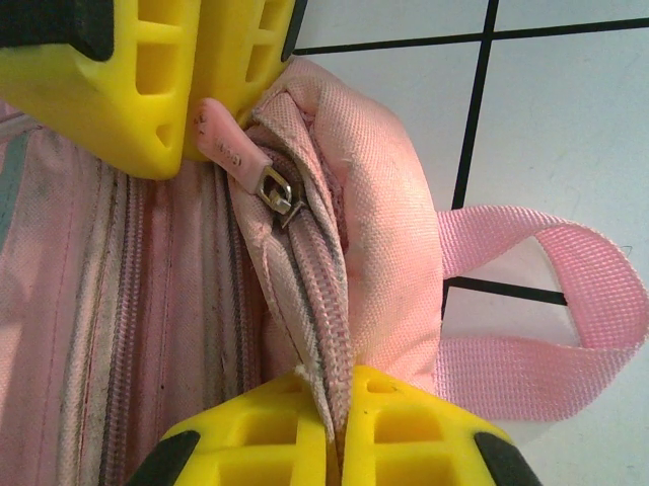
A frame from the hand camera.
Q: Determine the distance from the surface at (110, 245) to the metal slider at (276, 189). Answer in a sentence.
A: Taking depth into account, the surface at (110, 245) and the metal slider at (276, 189) are 58 mm apart.
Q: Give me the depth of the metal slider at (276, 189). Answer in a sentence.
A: From where the picture was taken, the metal slider at (276, 189) is about 87 mm away.
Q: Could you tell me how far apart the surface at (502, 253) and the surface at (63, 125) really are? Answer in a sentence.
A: The real-world distance between the surface at (502, 253) and the surface at (63, 125) is approximately 128 mm.
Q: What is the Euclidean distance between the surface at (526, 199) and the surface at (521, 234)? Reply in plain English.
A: Straight-line distance, the surface at (526, 199) to the surface at (521, 234): 17 mm.
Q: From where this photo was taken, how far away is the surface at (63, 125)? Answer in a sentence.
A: The distance between the lens and the surface at (63, 125) is 78 mm.
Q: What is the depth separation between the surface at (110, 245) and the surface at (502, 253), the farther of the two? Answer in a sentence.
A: The additional distance from the camera to the surface at (502, 253), beyond the surface at (110, 245), is 23 mm.
